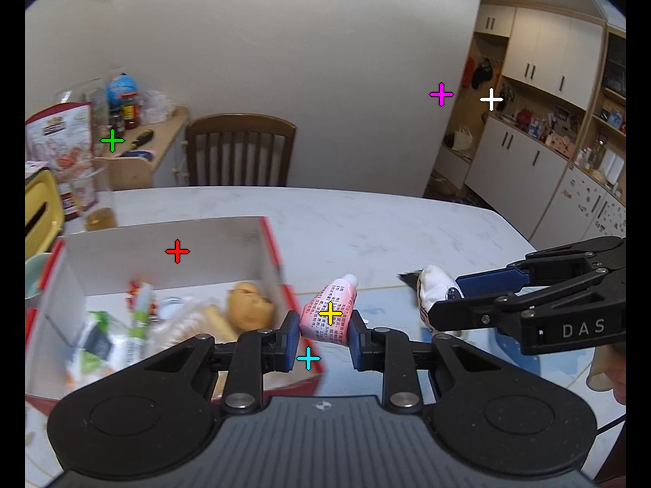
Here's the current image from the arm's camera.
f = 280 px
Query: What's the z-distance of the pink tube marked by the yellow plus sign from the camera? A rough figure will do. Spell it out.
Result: fifteen centimetres
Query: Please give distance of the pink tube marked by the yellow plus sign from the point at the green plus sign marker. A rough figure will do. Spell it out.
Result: ninety-five centimetres
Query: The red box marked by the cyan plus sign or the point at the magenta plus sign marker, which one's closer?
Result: the red box marked by the cyan plus sign
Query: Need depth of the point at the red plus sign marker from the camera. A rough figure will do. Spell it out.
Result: thirty-two centimetres
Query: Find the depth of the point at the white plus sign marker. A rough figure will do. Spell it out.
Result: two hundred eight centimetres
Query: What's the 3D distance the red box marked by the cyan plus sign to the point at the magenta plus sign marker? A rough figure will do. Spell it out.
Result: one hundred forty-five centimetres
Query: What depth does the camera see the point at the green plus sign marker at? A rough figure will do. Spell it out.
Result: sixty-seven centimetres
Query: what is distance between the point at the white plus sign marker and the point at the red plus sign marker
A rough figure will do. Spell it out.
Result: two hundred ninety-three centimetres
